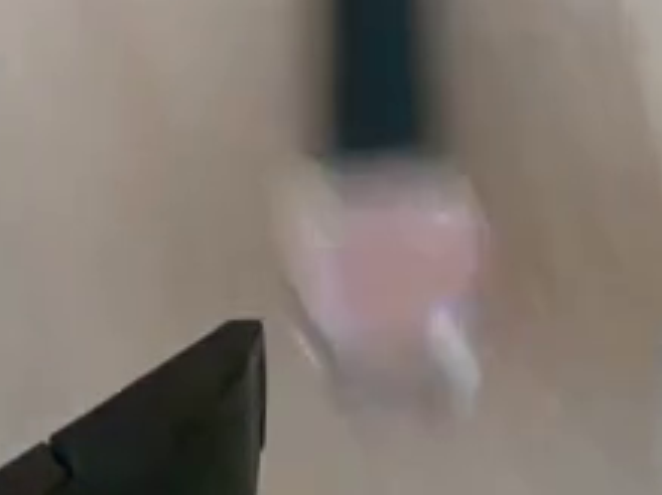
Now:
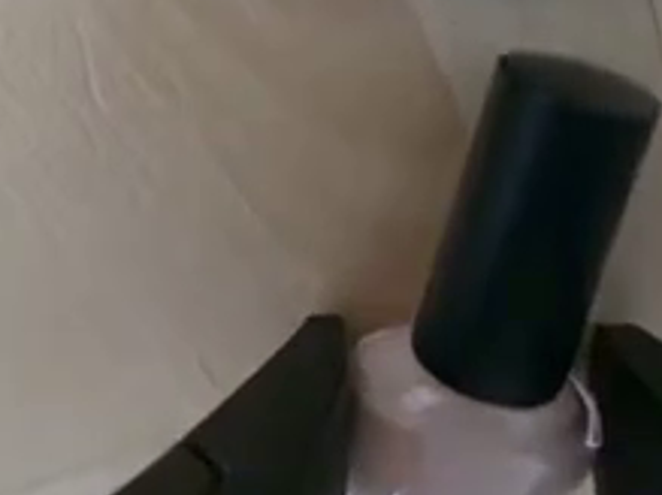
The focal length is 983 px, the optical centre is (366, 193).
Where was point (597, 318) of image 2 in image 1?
on the gripper
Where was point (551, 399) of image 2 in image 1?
moved
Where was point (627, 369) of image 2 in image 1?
on the gripper
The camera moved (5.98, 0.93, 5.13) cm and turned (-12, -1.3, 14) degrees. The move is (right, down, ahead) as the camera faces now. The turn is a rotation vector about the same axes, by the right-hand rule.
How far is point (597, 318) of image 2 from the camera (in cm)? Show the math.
Same point in image 1: it moves with the camera, so can't triangulate
Estimated depth ≈ 9.9 cm
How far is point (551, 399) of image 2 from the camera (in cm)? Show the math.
Same point in image 1: it moved, so can't triangulate
Estimated depth ≈ 9.4 cm
